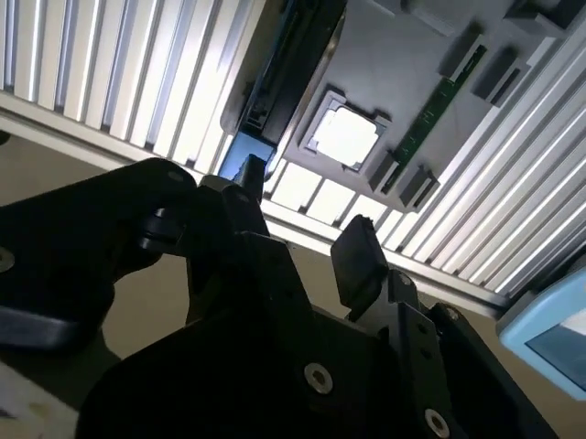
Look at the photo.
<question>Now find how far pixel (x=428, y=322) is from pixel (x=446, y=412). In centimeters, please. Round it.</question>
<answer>3 centimeters.</answer>
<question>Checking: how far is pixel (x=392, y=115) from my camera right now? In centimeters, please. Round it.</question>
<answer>31 centimeters.</answer>
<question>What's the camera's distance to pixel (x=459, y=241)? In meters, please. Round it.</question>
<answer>0.39 meters.</answer>
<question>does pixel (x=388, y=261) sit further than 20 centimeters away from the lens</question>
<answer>Yes.</answer>
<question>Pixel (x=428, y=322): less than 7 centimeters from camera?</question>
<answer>No.</answer>
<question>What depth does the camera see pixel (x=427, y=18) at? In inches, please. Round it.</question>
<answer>11 inches.</answer>
